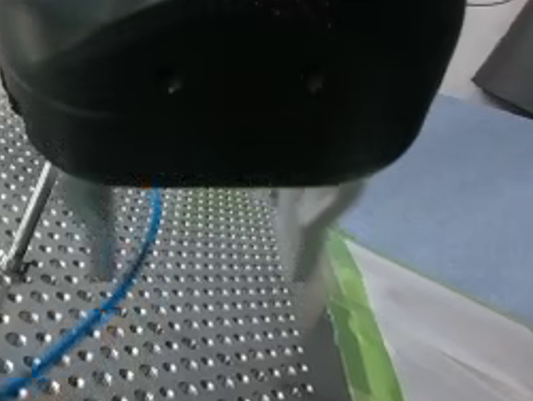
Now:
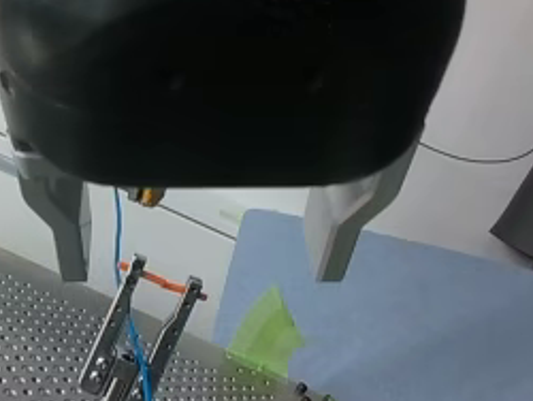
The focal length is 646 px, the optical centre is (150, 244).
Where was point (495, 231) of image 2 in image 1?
[477, 79]
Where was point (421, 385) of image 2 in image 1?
[391, 211]
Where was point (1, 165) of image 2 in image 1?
out of view
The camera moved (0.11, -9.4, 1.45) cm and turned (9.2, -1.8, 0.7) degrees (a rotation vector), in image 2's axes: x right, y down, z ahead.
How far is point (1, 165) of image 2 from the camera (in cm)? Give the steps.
Same point in image 1: out of view, so can't triangulate
Estimated depth ≈ 111.6 cm
